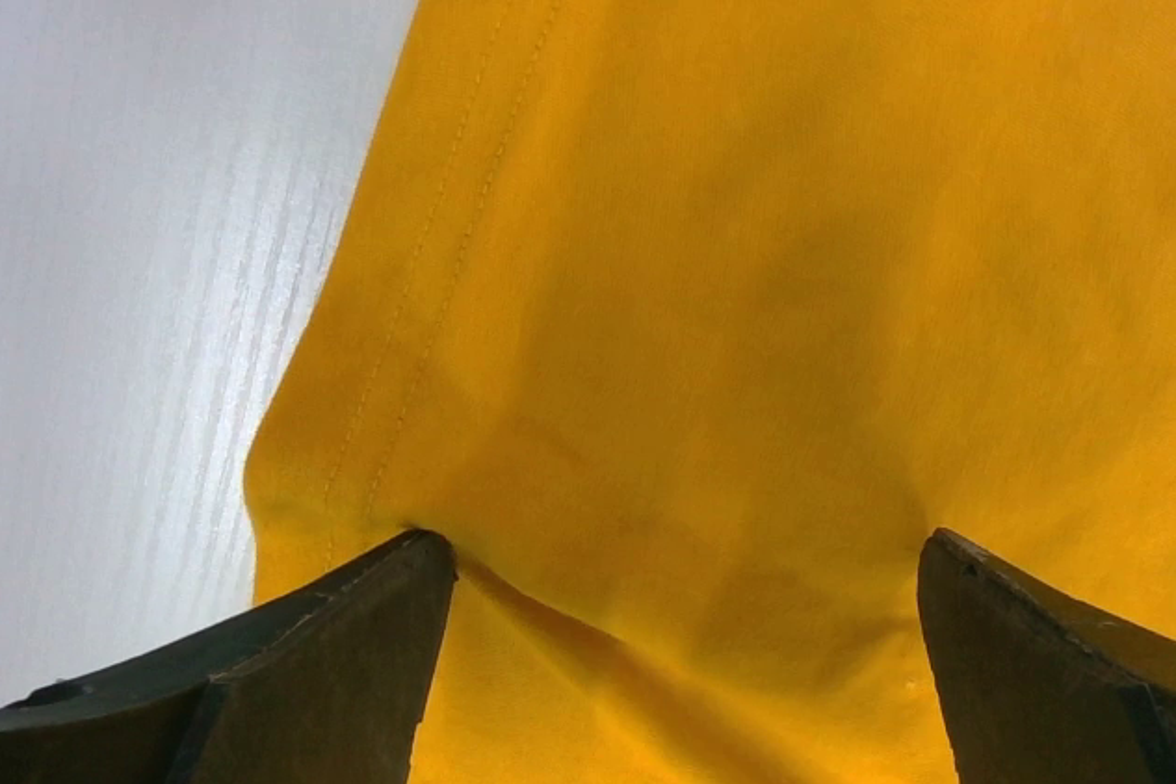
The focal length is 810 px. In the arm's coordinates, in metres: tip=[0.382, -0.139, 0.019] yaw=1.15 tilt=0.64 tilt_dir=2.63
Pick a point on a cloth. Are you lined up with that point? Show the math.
Cloth: pixel (842, 316)
Where the gripper would land if lowered straight down: (674, 539)
Error right in the picture ≈ 0.030 m
Error up in the picture ≈ 0.043 m
Picture right, in the arm's axes = (cos(yaw), sin(yaw)) = (cos(1.15), sin(1.15)) = (0.408, 0.913)
Picture up, in the arm's axes = (-sin(yaw), cos(yaw)) = (-0.913, 0.408)
Move = error right * picture right + error up * picture up = 0.030 * (0.408, 0.913) + 0.043 * (-0.913, 0.408) = (-0.027, 0.045) m
New position = tip + move = (0.382, -0.139) + (-0.027, 0.045) = (0.355, -0.094) m
Distance to move = sqrt((-0.027)^2 + 0.045^2) = 0.052 m
Lined up (within 0.02 m)? 0.052 >= 0.02, so no
